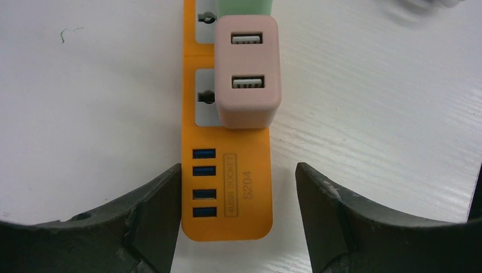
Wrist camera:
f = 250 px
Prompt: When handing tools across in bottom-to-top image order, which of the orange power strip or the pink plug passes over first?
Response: The orange power strip

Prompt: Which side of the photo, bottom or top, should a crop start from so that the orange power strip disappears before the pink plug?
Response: Bottom

